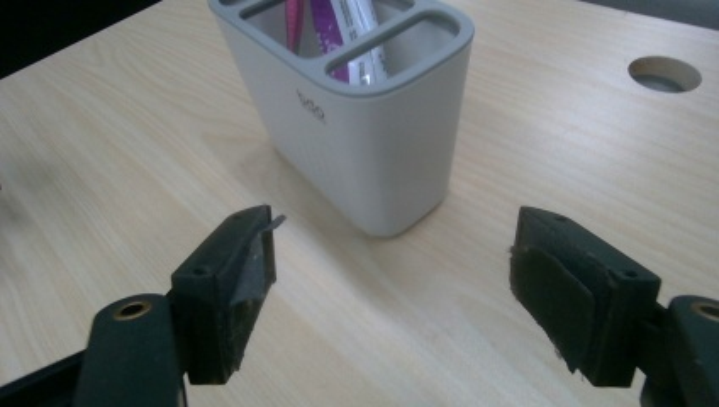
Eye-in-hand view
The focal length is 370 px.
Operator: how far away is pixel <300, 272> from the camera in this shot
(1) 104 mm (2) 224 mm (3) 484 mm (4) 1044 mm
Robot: 2
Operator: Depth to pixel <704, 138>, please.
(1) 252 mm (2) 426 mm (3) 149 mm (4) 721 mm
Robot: 1
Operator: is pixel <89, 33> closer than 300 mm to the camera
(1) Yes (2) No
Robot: 2
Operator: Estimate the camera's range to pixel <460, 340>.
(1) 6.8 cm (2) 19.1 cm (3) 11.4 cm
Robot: 2
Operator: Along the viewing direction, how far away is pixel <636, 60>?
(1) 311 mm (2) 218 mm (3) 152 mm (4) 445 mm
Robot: 1
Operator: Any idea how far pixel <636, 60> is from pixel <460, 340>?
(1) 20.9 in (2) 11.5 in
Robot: 2
